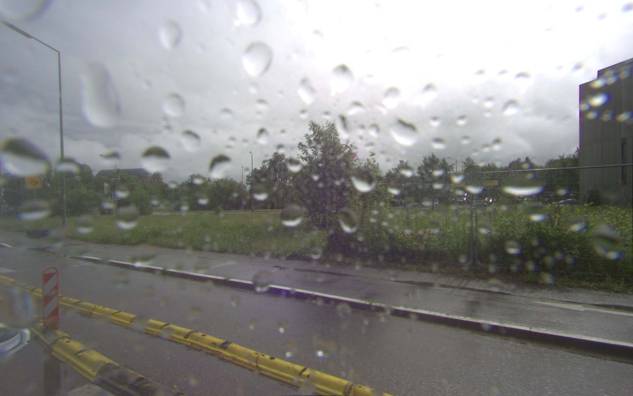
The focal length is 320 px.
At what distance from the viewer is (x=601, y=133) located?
61.0 meters

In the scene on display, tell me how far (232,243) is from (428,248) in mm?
5970

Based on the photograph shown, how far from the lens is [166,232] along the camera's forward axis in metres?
12.6

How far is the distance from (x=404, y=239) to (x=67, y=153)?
1738 centimetres

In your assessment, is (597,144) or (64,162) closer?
(64,162)

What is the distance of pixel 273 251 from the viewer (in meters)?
8.95

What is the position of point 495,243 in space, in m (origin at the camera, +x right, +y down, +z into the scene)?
(3.53, 0.74, 6.42)

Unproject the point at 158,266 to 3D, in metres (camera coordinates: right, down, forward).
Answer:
(-3.75, 1.43, 7.67)

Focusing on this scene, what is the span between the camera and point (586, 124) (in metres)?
63.4

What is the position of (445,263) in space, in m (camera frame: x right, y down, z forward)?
(2.72, 1.20, 6.83)

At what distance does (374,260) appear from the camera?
7.71 meters

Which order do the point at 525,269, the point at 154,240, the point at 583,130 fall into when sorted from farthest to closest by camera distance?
the point at 583,130
the point at 154,240
the point at 525,269

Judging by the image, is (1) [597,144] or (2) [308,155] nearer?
(2) [308,155]

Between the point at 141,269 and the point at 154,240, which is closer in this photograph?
the point at 141,269

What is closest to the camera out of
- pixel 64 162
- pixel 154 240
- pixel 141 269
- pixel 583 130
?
pixel 141 269

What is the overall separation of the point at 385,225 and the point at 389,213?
0.36 metres

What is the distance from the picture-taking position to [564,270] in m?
5.91

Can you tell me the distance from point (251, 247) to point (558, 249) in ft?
24.6

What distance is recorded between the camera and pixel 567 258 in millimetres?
5837

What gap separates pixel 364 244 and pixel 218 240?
17.2 ft

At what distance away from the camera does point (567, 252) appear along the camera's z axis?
232 inches

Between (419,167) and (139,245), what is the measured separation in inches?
2344

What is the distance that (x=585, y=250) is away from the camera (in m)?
5.97
